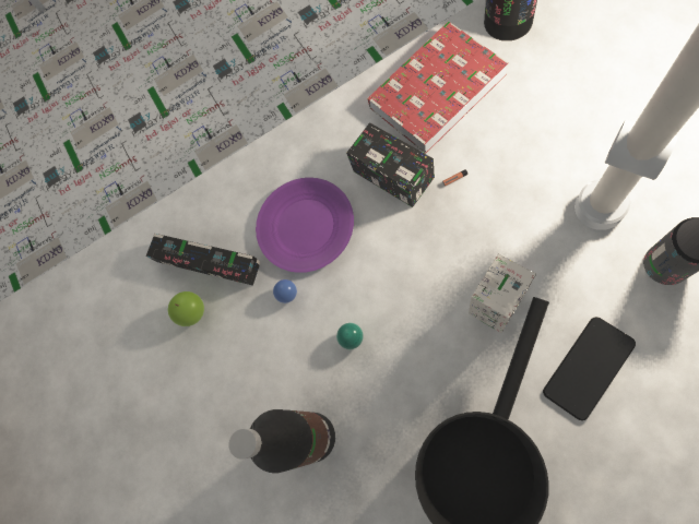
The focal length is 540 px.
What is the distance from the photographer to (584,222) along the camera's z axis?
33.73 inches

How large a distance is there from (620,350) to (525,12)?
0.58 meters

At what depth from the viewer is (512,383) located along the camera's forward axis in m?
0.72

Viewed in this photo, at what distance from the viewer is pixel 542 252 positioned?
0.87 m

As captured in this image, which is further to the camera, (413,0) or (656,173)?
(413,0)

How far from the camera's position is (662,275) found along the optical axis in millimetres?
792

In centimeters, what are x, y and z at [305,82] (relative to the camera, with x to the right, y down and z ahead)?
(-14.8, -60.1, 180.8)

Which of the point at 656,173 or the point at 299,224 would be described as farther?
the point at 299,224

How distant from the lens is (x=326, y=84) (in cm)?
179.1

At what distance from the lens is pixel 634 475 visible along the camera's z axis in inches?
29.80

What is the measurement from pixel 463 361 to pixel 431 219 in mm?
242

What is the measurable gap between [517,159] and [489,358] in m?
0.34

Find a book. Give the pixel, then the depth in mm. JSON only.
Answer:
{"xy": [437, 86], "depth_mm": 949}

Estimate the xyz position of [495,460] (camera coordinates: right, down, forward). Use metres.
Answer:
(0.213, 0.290, 0.790)

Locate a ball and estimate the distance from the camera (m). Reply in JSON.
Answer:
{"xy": [350, 335], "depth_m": 0.842}

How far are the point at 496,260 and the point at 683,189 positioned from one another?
14.13 inches

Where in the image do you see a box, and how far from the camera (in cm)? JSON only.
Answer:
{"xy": [203, 259], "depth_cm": 92.9}

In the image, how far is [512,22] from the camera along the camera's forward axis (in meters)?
0.94

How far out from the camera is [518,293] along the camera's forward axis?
735 millimetres

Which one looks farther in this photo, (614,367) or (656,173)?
(614,367)
